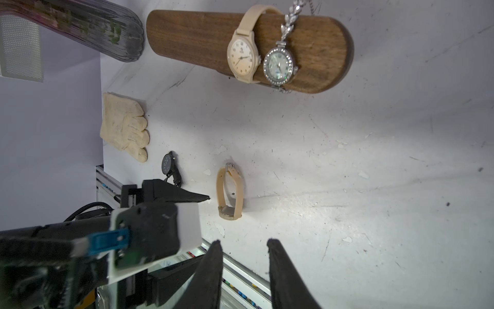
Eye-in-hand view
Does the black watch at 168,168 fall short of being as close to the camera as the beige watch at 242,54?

yes

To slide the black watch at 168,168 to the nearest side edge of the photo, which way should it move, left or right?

left

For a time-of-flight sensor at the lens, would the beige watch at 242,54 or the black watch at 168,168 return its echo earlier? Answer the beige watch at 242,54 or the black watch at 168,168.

the beige watch

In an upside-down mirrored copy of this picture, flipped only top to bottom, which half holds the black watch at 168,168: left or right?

left

